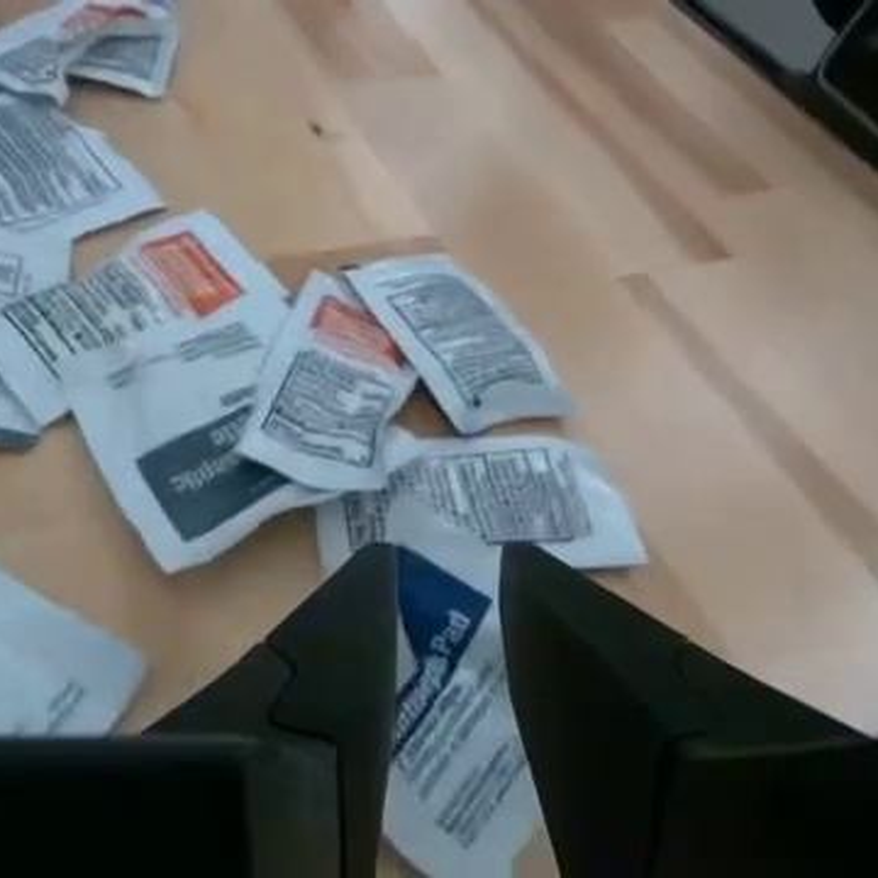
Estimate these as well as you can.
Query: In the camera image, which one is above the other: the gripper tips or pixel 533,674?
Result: In the camera image, the gripper tips are above pixel 533,674.
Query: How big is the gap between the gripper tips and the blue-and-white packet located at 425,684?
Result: It's 2.2 centimetres.
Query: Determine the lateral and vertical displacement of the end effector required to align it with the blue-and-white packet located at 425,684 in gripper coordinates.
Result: You'd move 0.3 centimetres left and 2.1 centimetres down.
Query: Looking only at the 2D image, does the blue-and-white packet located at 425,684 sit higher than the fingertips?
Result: No.
